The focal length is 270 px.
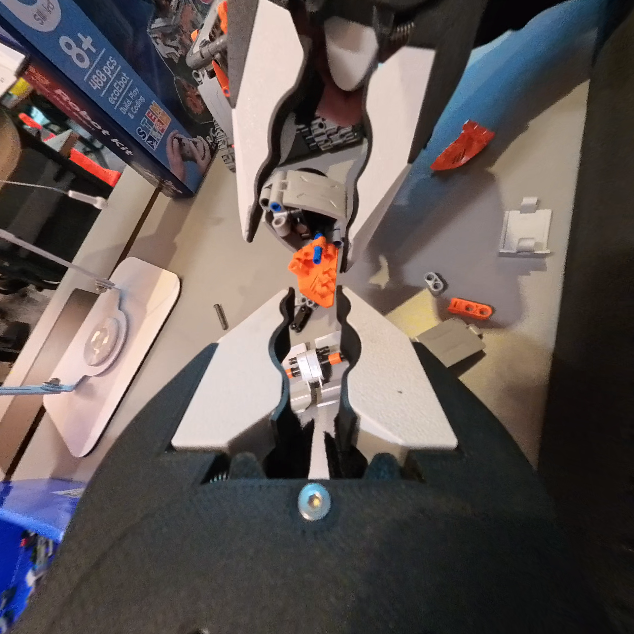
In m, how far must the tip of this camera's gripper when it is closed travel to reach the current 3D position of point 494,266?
0.119

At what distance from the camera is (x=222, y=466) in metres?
0.062

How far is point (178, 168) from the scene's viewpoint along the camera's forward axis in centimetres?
34.6

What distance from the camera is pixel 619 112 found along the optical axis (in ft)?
0.509

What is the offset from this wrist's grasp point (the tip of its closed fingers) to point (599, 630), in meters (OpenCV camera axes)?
(0.041, 0.061, -0.113)

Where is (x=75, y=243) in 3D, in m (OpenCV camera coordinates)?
(-1.061, -0.322, 1.170)

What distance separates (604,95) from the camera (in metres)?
0.165

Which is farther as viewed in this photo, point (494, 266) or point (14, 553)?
point (14, 553)

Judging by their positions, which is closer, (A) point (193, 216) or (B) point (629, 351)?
(B) point (629, 351)

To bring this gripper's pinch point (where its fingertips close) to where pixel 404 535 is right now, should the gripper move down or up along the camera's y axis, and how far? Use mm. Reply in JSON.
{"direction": "down", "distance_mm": 52}

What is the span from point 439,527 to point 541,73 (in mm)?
314

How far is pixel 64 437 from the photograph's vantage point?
0.308 metres

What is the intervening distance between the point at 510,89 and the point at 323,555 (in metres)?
0.317

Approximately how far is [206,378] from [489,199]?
0.217m

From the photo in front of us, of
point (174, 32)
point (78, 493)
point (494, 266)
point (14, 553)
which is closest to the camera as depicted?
point (494, 266)

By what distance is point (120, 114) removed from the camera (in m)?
0.282

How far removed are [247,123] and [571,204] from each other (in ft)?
0.650

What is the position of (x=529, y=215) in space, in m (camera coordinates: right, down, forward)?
(0.137, -0.066, 0.171)

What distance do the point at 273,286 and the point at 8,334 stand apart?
3.441 m

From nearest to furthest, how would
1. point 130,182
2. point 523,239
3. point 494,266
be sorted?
point 523,239, point 494,266, point 130,182

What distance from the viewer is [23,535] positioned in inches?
11.14

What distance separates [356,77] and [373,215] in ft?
0.234

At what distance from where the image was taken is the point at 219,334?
0.859ft

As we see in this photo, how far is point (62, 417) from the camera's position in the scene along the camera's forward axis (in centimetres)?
32.5

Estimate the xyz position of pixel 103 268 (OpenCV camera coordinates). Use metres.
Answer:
(-0.337, -0.076, 0.420)

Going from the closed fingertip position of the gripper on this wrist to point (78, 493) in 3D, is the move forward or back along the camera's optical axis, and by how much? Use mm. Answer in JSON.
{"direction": "forward", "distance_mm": 64}

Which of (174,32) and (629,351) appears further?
(174,32)
